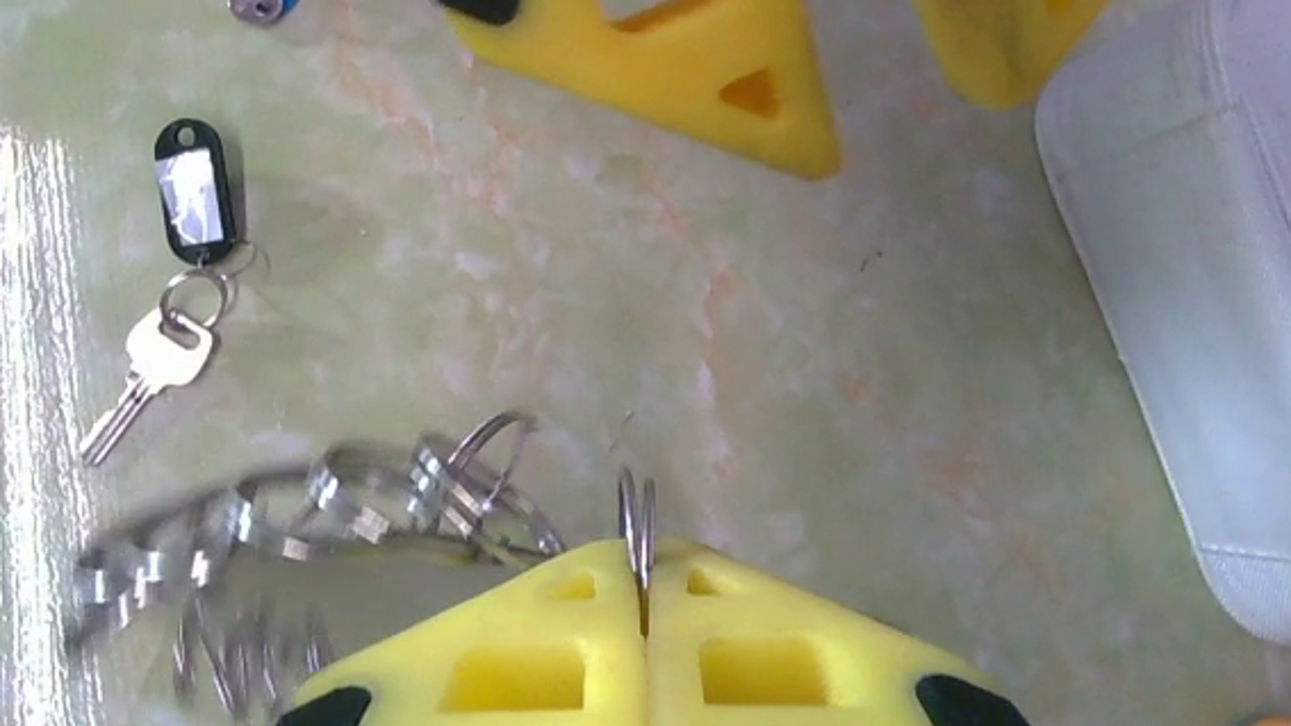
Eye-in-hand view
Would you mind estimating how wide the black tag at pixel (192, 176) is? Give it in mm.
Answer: 22 mm
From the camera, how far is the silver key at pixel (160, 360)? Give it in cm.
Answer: 28.3 cm
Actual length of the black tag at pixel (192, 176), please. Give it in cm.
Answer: 4.9 cm
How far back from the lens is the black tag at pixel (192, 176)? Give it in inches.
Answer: 11.4 in
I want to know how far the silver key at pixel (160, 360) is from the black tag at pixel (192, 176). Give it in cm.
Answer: 6.0 cm
